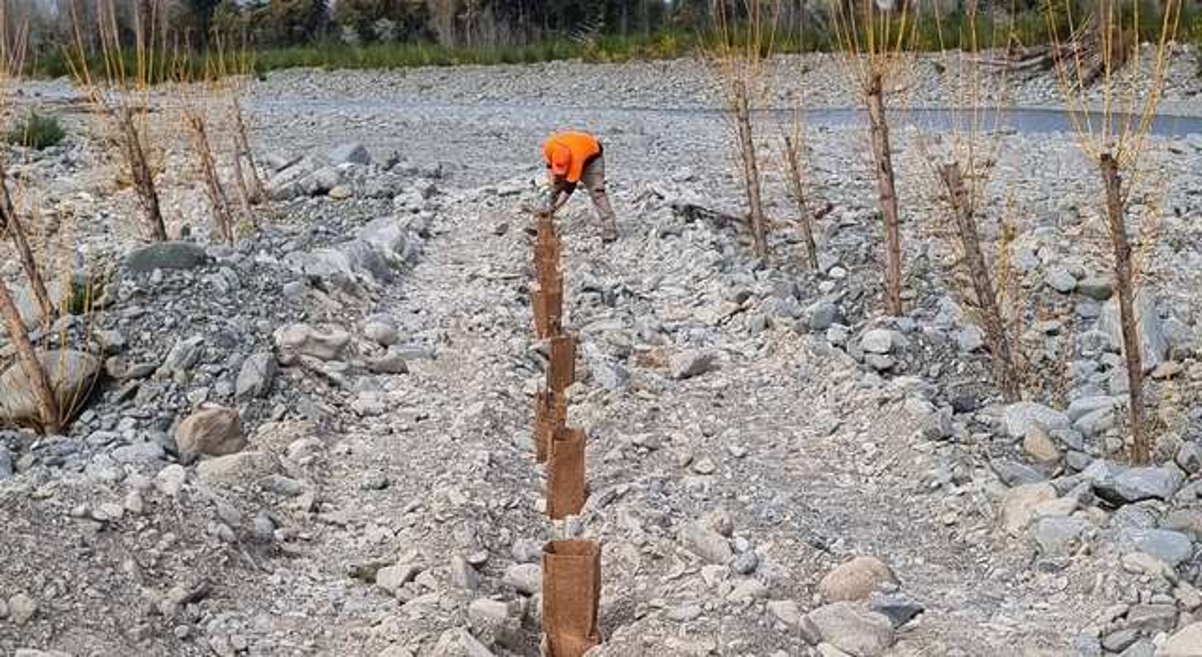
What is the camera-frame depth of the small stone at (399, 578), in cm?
442.6
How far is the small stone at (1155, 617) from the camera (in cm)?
367.2
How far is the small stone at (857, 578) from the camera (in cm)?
410.2
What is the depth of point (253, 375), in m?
5.945
